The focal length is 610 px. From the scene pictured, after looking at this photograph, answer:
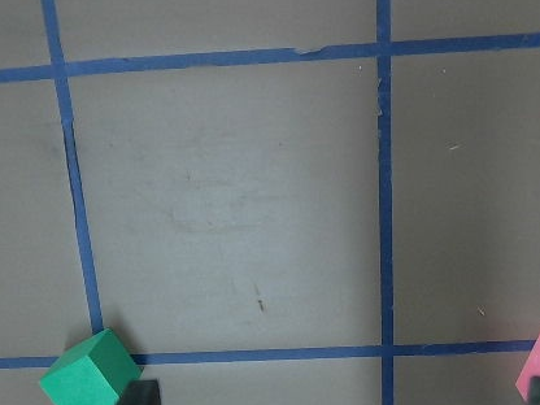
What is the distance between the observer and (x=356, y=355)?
19.37 inches

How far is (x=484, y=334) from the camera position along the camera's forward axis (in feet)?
1.57

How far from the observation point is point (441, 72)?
1.444ft

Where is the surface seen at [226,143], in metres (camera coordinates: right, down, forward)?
(-0.033, -0.044, 0.465)

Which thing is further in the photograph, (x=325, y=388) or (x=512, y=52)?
(x=325, y=388)

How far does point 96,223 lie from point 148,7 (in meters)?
0.17

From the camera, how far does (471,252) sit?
46.6cm

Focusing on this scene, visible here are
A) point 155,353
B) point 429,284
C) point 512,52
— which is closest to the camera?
point 512,52

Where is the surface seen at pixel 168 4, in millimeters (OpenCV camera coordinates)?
(-72, -141, 448)

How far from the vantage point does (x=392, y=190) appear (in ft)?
1.51

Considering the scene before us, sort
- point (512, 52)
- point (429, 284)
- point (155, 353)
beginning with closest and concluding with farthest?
point (512, 52) → point (429, 284) → point (155, 353)

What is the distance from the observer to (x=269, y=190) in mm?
470

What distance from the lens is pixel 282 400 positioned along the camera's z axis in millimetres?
506

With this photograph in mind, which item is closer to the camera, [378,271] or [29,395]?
[378,271]

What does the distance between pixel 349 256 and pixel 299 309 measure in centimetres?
6.1

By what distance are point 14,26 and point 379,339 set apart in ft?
1.20

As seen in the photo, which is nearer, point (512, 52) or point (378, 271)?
point (512, 52)

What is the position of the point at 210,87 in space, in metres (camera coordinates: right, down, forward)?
(-0.043, -0.084, 0.457)

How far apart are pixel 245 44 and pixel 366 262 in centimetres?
18.8

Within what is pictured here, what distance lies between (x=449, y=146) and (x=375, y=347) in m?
0.17

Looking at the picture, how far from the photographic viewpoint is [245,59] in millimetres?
451

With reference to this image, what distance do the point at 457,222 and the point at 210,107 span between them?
0.679ft

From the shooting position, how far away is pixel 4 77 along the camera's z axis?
469mm
